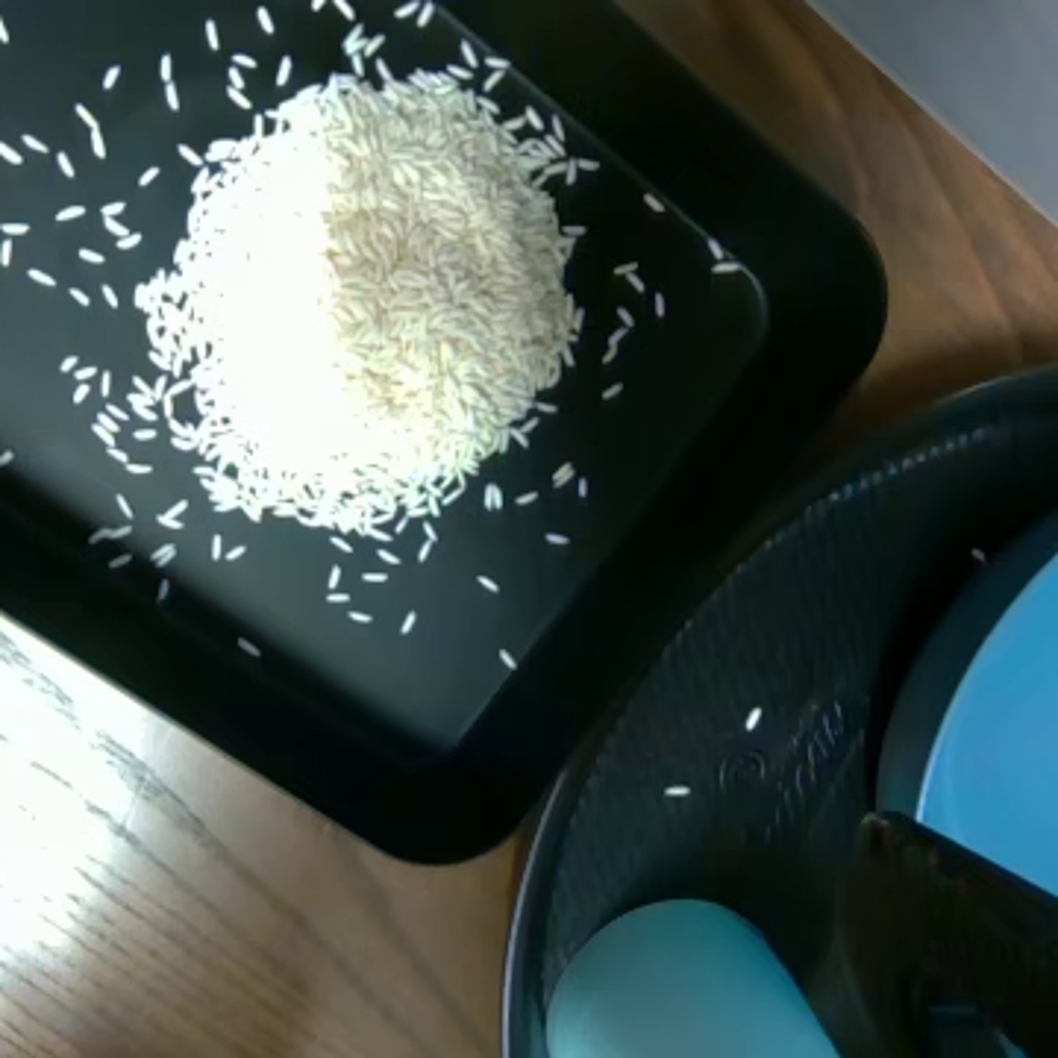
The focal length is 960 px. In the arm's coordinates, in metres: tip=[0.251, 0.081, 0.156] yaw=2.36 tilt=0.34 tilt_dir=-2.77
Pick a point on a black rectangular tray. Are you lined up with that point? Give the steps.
Black rectangular tray: pixel (407, 736)
Going straight down, the gripper lands at: (326, 569)
Error right in the image ≈ 0.022 m
Error up in the image ≈ -0.048 m
Image right, in the arm's axes = (cos(yaw), sin(yaw)) = (cos(2.36), sin(2.36)) = (-0.710, 0.704)
Image up, in the arm's axes = (-sin(yaw), cos(yaw)) = (-0.704, -0.710)
Move = error right × image right + error up × image up = 0.022 × (-0.710, 0.704) + (-0.048) × (-0.704, -0.710) = (0.018, 0.050) m
Target = tip + move = (0.251, 0.081) + (0.018, 0.050) = (0.269, 0.131) m
Length of the move = √(0.018² + 0.050²) = 0.053 m
Lined up (within 0.02 m)? 0.053 ≥ 0.02, so no
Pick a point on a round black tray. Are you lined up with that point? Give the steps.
Round black tray: pixel (794, 648)
Going straight down, the gripper lands at: (326, 569)
Error right in the image ≈ 0.134 m
Error up in the image ≈ -0.025 m
Image right, in the arm's axes = (cos(yaw), sin(yaw)) = (cos(2.36), sin(2.36)) = (-0.710, 0.704)
Image up, in the arm's axes = (-sin(yaw), cos(yaw)) = (-0.704, -0.710)
Move = error right × image right + error up × image up = 0.134 × (-0.710, 0.704) + (-0.025) × (-0.704, -0.710) = (-0.078, 0.112) m
Target = tip + move = (0.251, 0.081) + (-0.078, 0.112) = (0.173, 0.193) m
Length of the move = √((-0.078)² + 0.112²) = 0.136 m
Lined up (within 0.02 m)? 0.136 ≥ 0.02, so no
